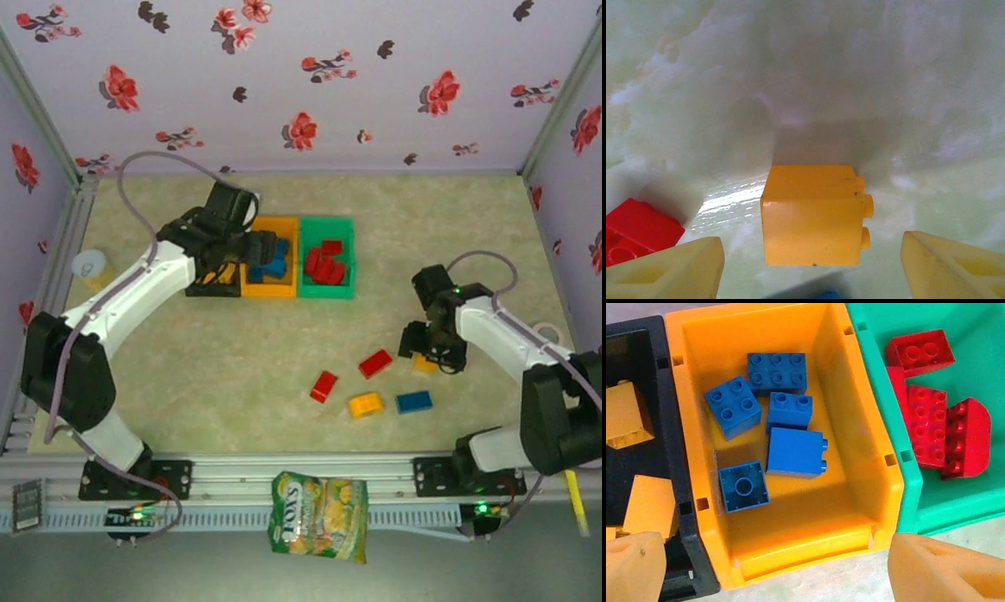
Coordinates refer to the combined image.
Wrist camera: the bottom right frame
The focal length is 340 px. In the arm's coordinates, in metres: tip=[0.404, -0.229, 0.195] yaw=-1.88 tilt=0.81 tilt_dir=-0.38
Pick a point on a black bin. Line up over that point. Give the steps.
Black bin: pixel (673, 439)
Where the gripper would land: (760, 525)
Gap right in the image ≈ -0.054 m
Gap up in the image ≈ 0.048 m
Image right, in the arm's axes = (cos(yaw), sin(yaw)) = (cos(-1.88), sin(-1.88)) = (-0.304, -0.953)
Image up, in the arm's axes = (-sin(yaw), cos(yaw)) = (0.953, -0.304)
Move = gap right × image right + gap up × image up = -0.054 × (-0.304, -0.953) + 0.048 × (0.953, -0.304) = (0.062, 0.037) m
Goal = tip + move = (0.404, -0.229) + (0.062, 0.037) = (0.466, -0.192) m
Distance to move = √(0.062² + 0.037²) = 0.072 m
Lined up already (within 0.02 m)? 0.072 ≥ 0.02, so no
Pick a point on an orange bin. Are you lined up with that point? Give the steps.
Orange bin: pixel (859, 431)
Where the gripper would land: (760, 525)
Gap right in the image ≈ 0.062 m
Gap up in the image ≈ 0.061 m
Image right, in the arm's axes = (cos(yaw), sin(yaw)) = (cos(-1.88), sin(-1.88)) = (-0.304, -0.953)
Image up, in the arm's axes = (-sin(yaw), cos(yaw)) = (0.953, -0.304)
Move = gap right × image right + gap up × image up = 0.062 × (-0.304, -0.953) + 0.061 × (0.953, -0.304) = (0.039, -0.078) m
Goal = tip + move = (0.404, -0.229) + (0.039, -0.078) = (0.443, -0.307) m
Distance to move = √(0.039² + (-0.078)²) = 0.087 m
Lined up (within 0.02 m)? 0.087 ≥ 0.02, so no
